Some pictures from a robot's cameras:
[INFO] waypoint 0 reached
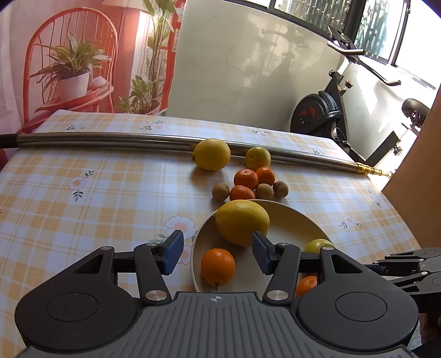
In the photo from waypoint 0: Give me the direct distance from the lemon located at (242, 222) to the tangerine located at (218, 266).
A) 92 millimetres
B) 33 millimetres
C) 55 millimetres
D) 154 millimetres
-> C) 55 millimetres
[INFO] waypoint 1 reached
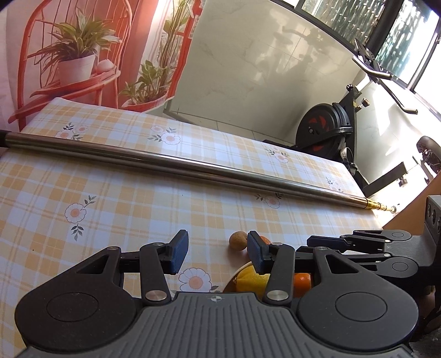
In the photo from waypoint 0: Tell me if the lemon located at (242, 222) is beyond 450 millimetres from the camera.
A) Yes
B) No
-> B) No
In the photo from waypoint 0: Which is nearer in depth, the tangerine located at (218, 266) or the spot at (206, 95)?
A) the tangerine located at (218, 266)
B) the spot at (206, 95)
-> A) the tangerine located at (218, 266)
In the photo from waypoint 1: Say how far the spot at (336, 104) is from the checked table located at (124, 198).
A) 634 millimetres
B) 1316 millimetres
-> B) 1316 millimetres
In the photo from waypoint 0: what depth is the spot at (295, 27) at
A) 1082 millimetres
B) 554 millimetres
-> A) 1082 millimetres
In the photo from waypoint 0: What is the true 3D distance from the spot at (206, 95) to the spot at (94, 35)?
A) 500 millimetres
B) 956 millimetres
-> B) 956 millimetres
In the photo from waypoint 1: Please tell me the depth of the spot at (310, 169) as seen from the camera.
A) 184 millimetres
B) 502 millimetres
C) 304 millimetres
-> B) 502 millimetres
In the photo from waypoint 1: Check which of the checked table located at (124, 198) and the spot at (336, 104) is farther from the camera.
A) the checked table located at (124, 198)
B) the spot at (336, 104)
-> B) the spot at (336, 104)
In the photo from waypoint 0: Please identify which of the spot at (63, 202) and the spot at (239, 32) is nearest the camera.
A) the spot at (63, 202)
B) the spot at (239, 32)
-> A) the spot at (63, 202)
